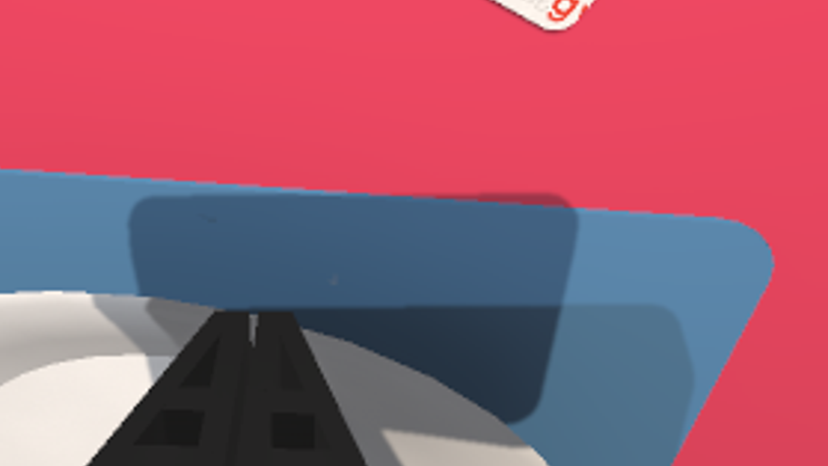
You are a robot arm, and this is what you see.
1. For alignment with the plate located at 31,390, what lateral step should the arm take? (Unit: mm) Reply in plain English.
Roughly 52 mm to the left.
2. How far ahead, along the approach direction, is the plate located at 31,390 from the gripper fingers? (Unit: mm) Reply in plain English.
Estimated 34 mm.
